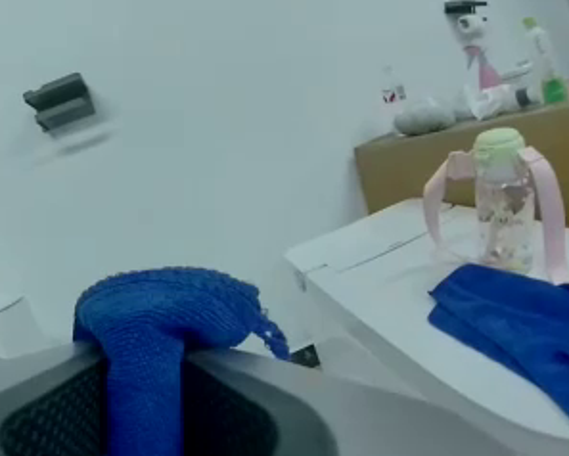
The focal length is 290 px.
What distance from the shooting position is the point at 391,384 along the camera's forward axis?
40.4cm

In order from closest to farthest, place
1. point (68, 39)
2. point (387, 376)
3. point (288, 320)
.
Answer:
point (387, 376) → point (68, 39) → point (288, 320)

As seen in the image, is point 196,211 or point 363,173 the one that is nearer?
point 196,211

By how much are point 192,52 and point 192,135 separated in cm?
25.8

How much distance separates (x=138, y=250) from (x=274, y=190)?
1.454 ft

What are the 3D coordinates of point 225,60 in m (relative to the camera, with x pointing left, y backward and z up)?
(0.144, -0.790, 0.503)

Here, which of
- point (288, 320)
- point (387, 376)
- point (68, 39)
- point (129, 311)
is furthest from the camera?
point (288, 320)

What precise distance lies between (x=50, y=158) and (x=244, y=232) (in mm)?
620

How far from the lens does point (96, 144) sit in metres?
0.66

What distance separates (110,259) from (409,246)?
0.73 m

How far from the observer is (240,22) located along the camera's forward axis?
799mm

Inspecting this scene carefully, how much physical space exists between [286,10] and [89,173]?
2.753 ft

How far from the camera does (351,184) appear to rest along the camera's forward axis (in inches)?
39.71

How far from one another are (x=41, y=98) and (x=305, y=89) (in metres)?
0.80

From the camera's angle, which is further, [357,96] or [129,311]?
[357,96]

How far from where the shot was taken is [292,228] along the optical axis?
3.081ft

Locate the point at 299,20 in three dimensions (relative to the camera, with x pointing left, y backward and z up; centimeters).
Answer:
(-10.5, -88.5, 68.0)

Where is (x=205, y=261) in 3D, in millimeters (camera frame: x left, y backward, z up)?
(223, -839, -102)

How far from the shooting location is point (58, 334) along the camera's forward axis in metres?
0.67

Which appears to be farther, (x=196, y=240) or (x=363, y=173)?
(x=363, y=173)

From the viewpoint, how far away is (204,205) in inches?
32.03

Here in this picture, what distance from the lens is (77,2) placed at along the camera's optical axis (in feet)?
1.87

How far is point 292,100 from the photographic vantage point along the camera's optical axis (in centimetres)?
89.1
